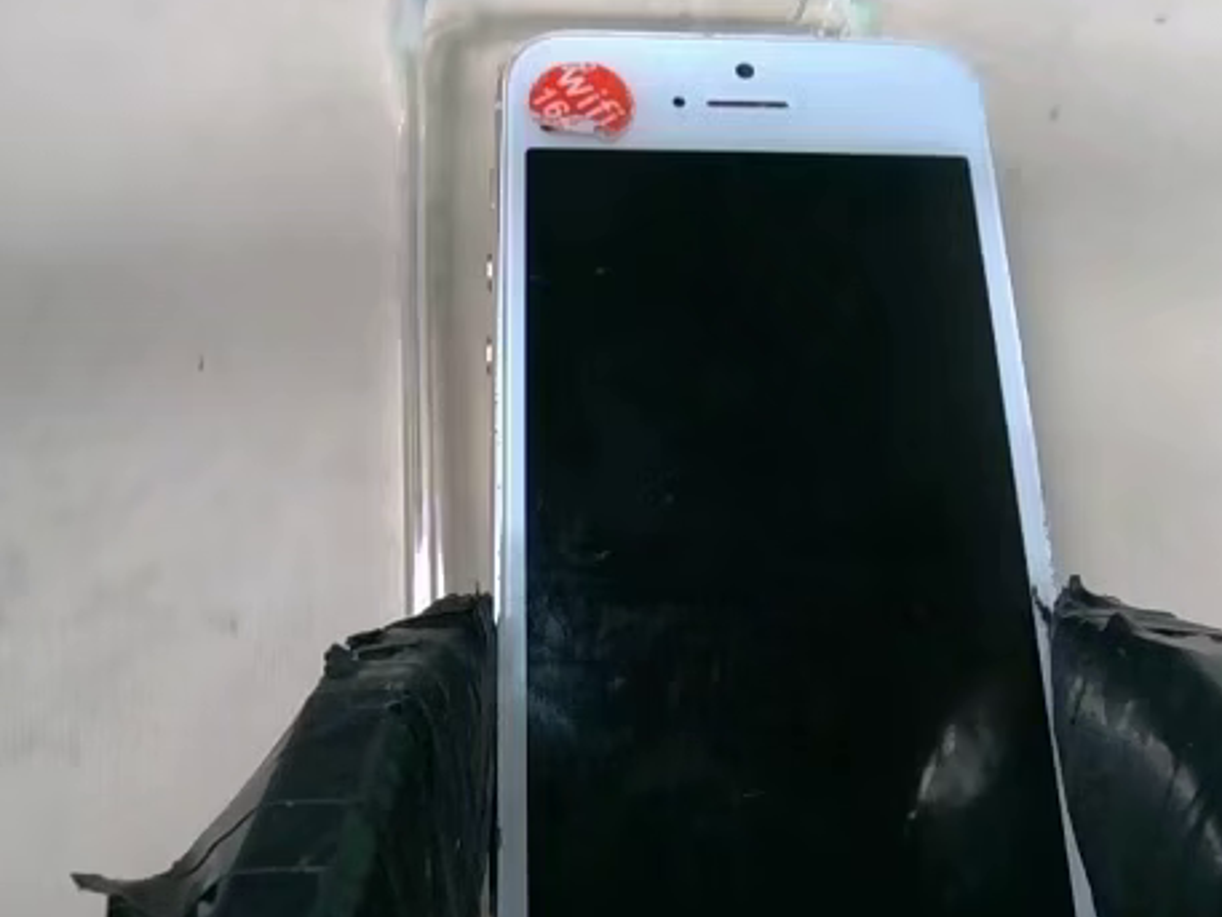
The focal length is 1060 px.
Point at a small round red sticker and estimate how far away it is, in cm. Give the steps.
Location: (576, 97)
Opposite edges: (530, 90), (631, 105)
Span in pixels = √((631 − 530)² + (105 − 90)²) = 102 px
True span ≈ 1.1 cm
Distance = focal length × true span / span in pixels = 1060 × 1.1 / 102 = 11.4 cm
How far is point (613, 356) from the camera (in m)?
0.108
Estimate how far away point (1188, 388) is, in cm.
13.0
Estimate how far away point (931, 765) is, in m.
0.098
